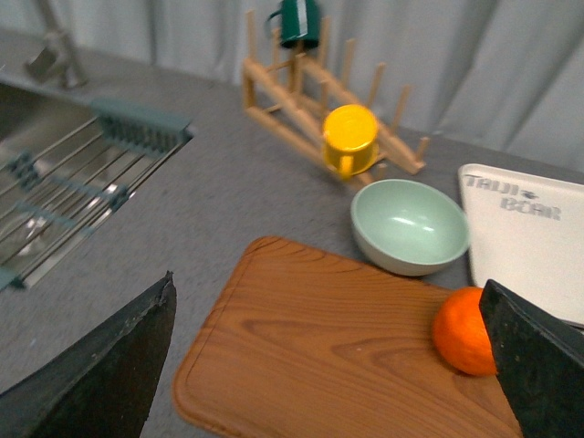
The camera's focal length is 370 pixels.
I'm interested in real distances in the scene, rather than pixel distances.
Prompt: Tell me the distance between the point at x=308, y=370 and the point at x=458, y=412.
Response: Roughly 13.6 cm in a straight line.

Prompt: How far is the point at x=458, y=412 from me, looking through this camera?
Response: I'd estimate 31.8 cm.

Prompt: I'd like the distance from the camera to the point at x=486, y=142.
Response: Around 65.7 cm.

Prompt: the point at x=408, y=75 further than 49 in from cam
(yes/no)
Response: no

